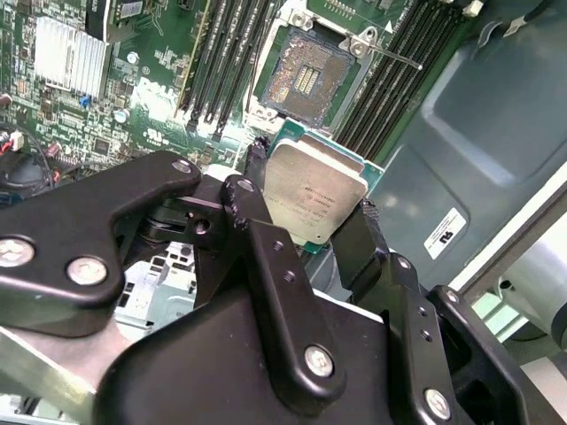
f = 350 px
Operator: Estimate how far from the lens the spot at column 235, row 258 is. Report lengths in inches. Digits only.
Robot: 4
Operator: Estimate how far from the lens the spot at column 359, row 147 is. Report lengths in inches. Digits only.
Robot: 12
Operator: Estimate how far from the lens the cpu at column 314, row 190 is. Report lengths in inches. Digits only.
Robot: 6
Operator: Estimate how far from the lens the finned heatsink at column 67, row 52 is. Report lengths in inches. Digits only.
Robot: 9
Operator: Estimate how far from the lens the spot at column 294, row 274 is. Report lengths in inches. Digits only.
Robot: 3
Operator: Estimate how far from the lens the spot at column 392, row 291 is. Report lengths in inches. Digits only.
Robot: 4
